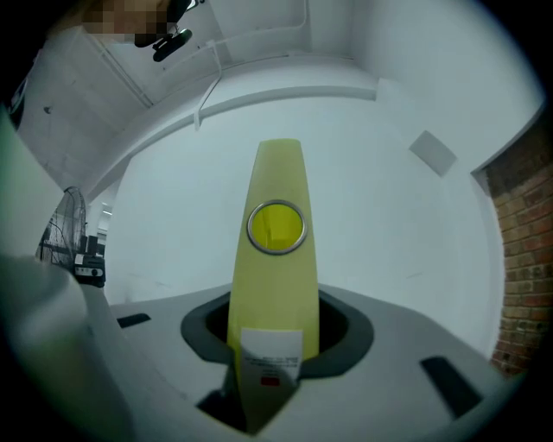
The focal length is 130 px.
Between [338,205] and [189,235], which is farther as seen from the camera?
[189,235]

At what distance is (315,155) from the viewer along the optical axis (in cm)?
49.1

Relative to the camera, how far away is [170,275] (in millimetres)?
439

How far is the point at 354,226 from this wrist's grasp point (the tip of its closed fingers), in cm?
38.5

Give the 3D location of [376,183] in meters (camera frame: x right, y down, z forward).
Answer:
(0.374, -0.136, 0.418)

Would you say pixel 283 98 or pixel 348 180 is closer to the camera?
pixel 348 180

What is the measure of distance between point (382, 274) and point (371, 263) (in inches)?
2.04

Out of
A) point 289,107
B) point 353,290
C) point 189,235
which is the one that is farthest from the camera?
point 289,107

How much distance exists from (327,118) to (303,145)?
0.246 metres

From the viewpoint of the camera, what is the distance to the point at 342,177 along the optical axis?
446 millimetres

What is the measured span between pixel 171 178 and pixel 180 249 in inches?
16.79

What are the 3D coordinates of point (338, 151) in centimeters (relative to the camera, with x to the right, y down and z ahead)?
(25.4, -28.4, 48.2)

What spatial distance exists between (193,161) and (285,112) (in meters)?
0.565

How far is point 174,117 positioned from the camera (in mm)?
750

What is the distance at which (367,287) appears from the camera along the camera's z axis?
1.079ft

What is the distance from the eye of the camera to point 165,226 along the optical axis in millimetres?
513

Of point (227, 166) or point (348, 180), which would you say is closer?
point (348, 180)

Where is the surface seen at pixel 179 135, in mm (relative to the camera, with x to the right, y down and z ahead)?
(-716, -609, 723)

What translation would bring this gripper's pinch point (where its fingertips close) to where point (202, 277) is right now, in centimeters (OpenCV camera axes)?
(-26.8, 16.2, 31.2)

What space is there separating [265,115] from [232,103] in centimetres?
30.0

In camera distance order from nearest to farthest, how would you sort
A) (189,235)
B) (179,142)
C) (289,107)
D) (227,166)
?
(189,235)
(227,166)
(289,107)
(179,142)

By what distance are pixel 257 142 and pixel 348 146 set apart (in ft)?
1.341

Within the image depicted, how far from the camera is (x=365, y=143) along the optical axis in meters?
0.475

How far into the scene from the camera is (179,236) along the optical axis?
19.09 inches

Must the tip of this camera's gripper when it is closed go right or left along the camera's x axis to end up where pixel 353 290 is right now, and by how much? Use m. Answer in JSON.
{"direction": "right", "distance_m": 0.237}

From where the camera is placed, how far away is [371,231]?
37.6cm

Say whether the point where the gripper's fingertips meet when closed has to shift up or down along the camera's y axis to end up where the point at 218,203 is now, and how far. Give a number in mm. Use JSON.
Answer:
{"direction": "up", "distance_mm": 117}
